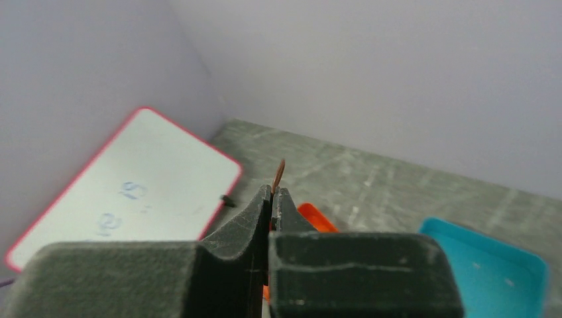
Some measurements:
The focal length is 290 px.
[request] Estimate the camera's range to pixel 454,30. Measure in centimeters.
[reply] 42.9 cm.
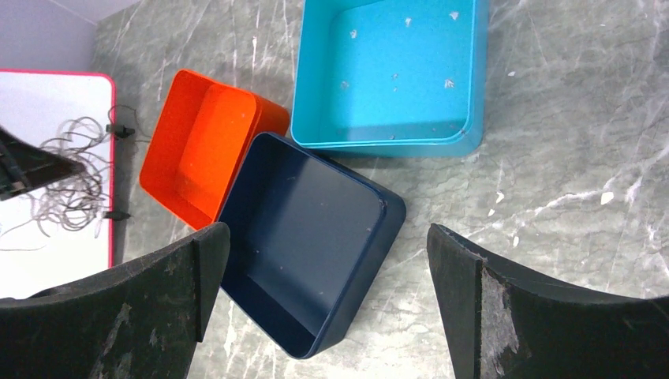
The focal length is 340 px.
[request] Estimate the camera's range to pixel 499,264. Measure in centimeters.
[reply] 9.2 cm.
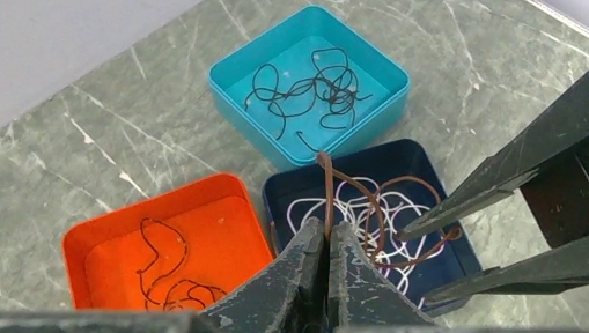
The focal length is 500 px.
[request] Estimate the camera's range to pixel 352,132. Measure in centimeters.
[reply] 56.1 cm.
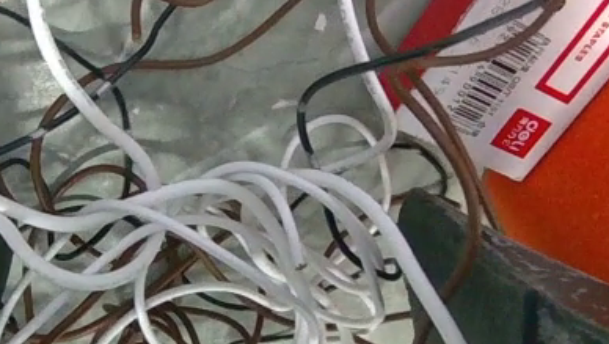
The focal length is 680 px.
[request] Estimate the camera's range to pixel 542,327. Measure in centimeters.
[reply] 8.5 cm.
